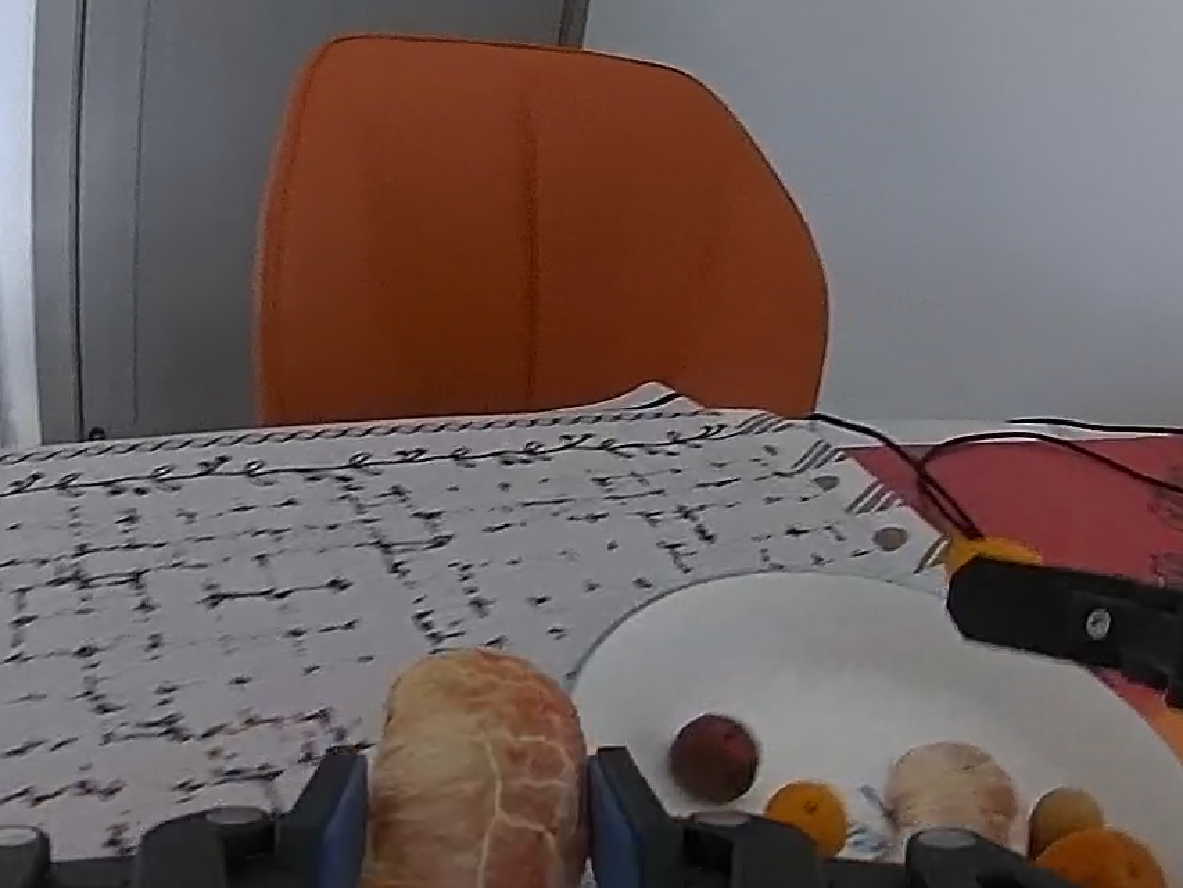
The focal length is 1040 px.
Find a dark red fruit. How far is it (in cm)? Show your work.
Location: (712, 755)
Edges: (684, 789), (745, 729)
Size in pixels = sqrt((745 - 684)^2 + (789 - 729)^2) = 86 px
Real size: about 2.4 cm
Distance from the camera = focal length * real size / size in pixels = 1040 * 2.4 / 86 = 29.0 cm
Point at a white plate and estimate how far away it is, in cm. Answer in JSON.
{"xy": [842, 675], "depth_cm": 32.0}
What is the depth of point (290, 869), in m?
0.099
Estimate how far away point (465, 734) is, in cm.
13.9
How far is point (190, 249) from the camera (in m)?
1.549
